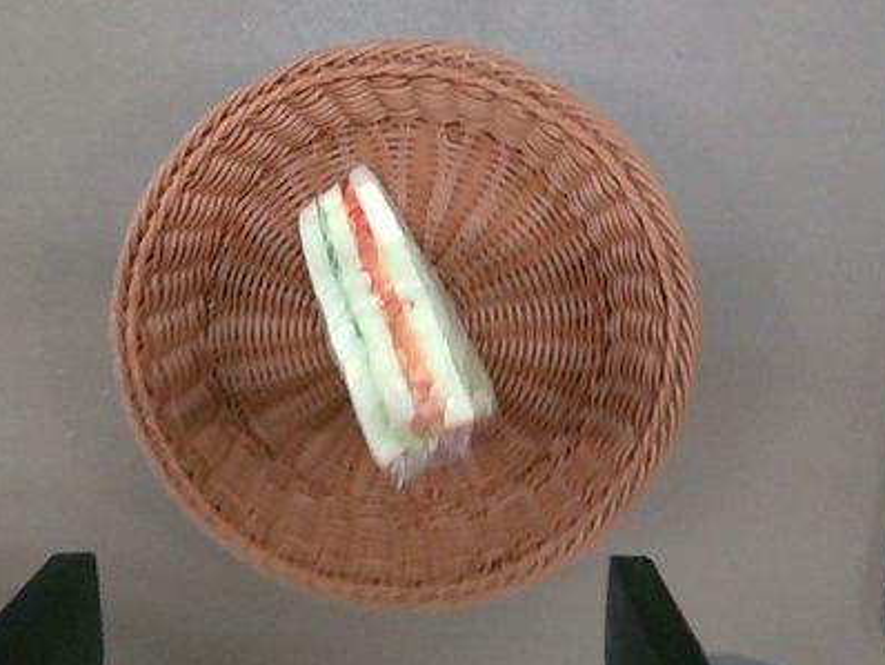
Prompt: Could you tell me whether the basket at (205, 414) would fit into a gap 20 cm wide? Yes or no?
Response: No.

Prompt: Depth estimate for the basket at (205, 414), please.
Response: 47.3 cm.

Prompt: How far do you reckon the sandwich at (385, 332) is from the basket at (205, 414)?
Response: 14.4 cm.

